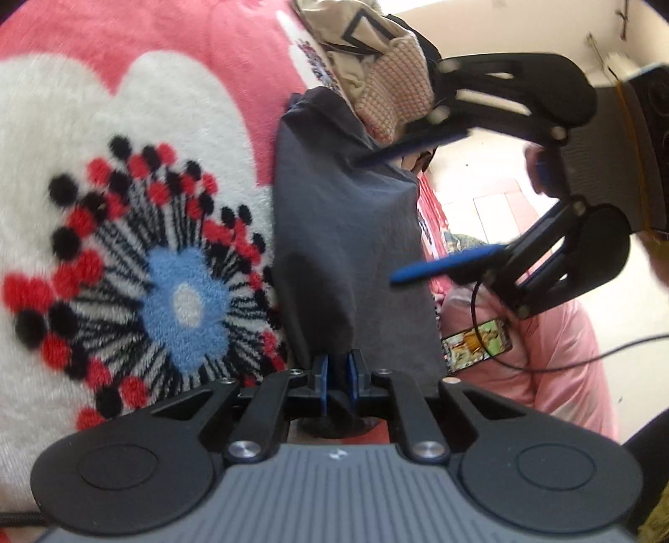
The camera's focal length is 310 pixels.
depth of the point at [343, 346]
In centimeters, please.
About 15.8 centimetres.
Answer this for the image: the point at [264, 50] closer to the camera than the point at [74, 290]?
No.
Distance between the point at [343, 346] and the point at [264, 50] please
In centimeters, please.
About 26.0 centimetres.
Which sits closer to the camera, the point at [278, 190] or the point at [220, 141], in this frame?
The point at [220, 141].
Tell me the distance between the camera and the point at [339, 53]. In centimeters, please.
About 45.7 centimetres.
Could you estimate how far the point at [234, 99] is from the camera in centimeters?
About 16.0 centimetres.
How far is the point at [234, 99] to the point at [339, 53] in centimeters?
About 43.8 centimetres.
